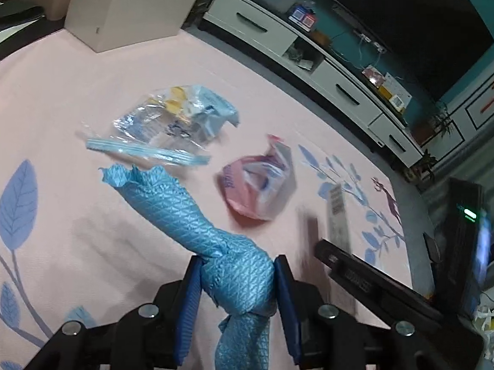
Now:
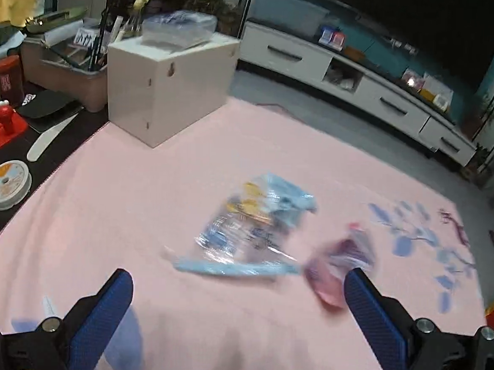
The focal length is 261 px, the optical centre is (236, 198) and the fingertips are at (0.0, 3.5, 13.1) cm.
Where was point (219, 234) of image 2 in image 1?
[136, 123]
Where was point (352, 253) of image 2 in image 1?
[268, 161]
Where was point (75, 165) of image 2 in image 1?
[22, 57]
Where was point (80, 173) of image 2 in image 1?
[24, 64]
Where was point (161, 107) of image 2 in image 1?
[115, 15]
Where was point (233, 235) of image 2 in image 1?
[149, 127]
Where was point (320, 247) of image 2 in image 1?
[238, 158]
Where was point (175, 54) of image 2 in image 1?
out of view
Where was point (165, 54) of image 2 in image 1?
out of view
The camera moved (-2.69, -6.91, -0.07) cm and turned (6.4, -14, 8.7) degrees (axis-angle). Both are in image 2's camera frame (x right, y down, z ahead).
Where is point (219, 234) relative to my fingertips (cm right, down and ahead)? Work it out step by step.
Match in image 1: (136, 123)
Lens distortion: significant, but it mostly cancels in the depth
With the camera's turn undone = (136, 123) rotated by (-6.4, 14, -8.7) degrees = (198, 167)
Shift in y = 167 - 234 = -67 px
Pixels from centre = 167 - 198 = -31 px
Depth = (focal length * move down - pixels from centre * move ahead) / shift = (261 * (-6.91) - (-31) * (-0.07)) / (-67) = (-1803.51 - 2.17) / (-67) = -1805.68 / (-67) = 27.0 cm
Right of the camera = (x - centre x) * depth / focal length = (219 - 236) * 27.0 / 261 = -1.8 cm
Down from the camera = (y - centre y) * depth / focal length = (234 - 198) * 27.0 / 261 = 3.7 cm
Offset = (right, down, depth) - fingertips = (-1.8, 3.7, 27.0) - (0.0, 3.5, 13.1) = (-1.8, 0.2, 13.9) cm
If I closed now, would that point be between the fingertips? no
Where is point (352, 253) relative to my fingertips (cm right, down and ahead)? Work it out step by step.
Match in image 1: (268, 161)
Lens distortion: significant, but it mostly cancels in the depth
With the camera's turn undone = (268, 161) rotated by (-6.4, 14, -8.7) degrees = (331, 179)
Shift in y = 179 - 253 = -74 px
Pixels from centre = 179 - 198 = -19 px
Depth = (focal length * move down - pixels from centre * move ahead) / shift = (261 * (-6.91) - (-19) * (-0.07)) / (-74) = (-1803.51 - 1.33) / (-74) = -1804.84 / (-74) = 24.4 cm
Right of the camera ~ 11.8 cm
Down from the camera ~ 5.6 cm
Offset = (right, down, depth) - fingertips = (11.8, 5.6, 24.4) - (0.0, 3.5, 13.1) = (11.8, 2.1, 11.3) cm
If I closed now, would that point be between the fingertips? no
